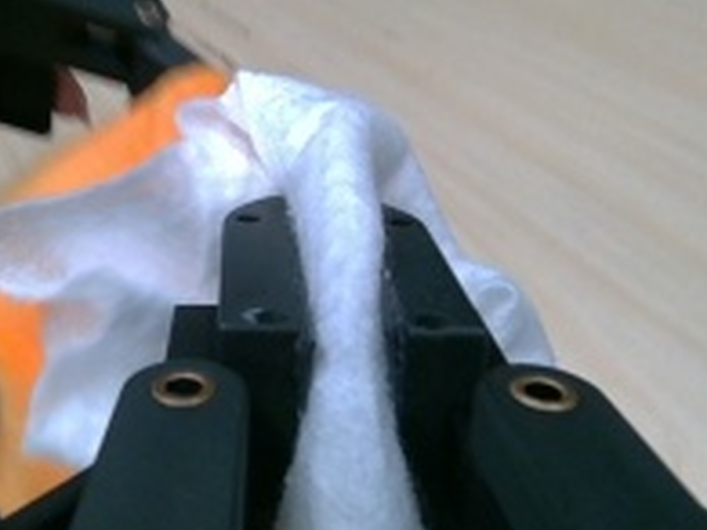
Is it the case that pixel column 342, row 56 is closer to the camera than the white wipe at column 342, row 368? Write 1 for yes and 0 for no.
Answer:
0
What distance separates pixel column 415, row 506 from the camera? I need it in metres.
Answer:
0.078 metres
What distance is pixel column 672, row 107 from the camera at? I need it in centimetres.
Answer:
35.3 centimetres
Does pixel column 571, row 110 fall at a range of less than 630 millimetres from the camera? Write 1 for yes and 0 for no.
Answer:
1
